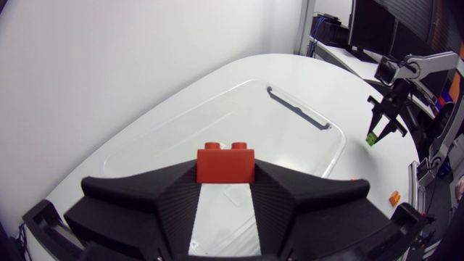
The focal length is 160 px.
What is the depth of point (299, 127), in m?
0.43
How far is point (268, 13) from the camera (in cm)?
81.1
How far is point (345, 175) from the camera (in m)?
0.31
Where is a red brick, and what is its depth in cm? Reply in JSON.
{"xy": [225, 161], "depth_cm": 8.9}
